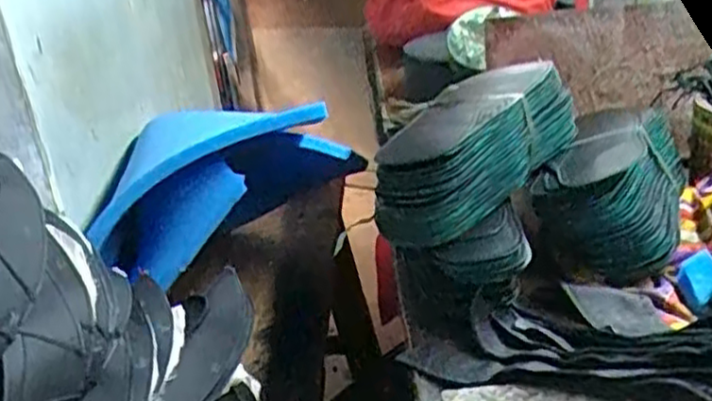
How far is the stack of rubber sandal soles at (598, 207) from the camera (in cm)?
64.0
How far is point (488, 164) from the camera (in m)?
0.604
